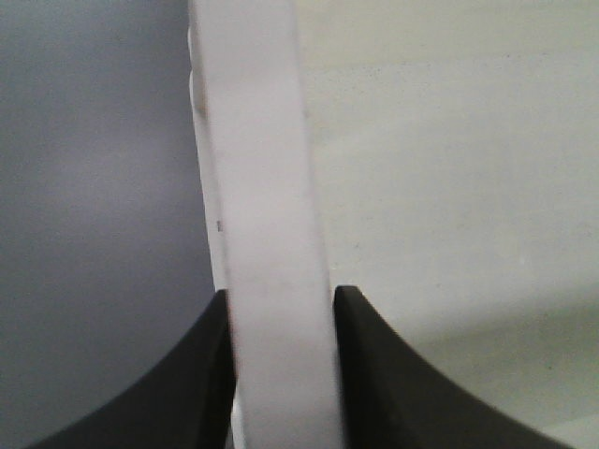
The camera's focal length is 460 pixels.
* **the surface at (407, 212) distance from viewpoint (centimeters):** 30.4
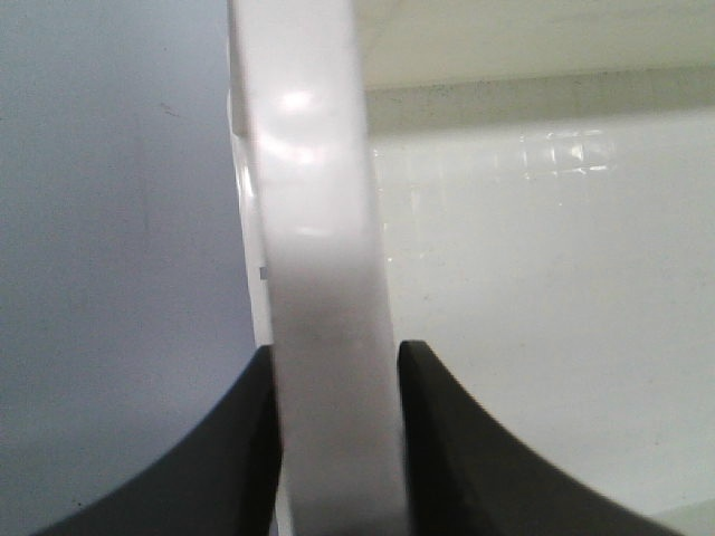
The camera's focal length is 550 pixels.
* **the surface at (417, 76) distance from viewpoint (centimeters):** 27.7
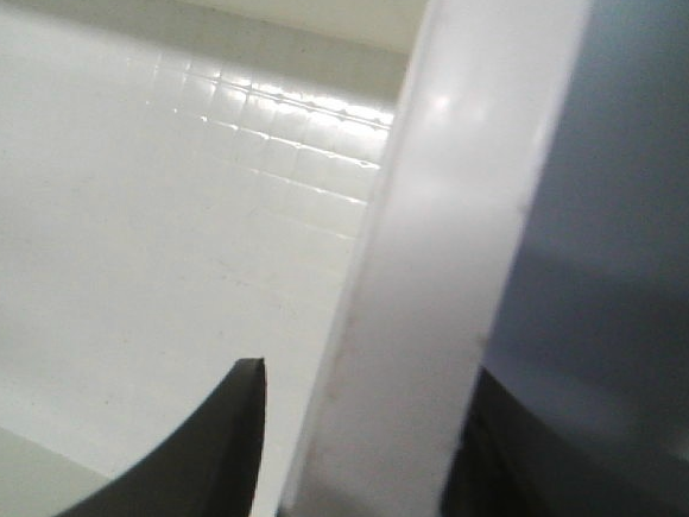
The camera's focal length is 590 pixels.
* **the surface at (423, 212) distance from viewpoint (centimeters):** 7.4
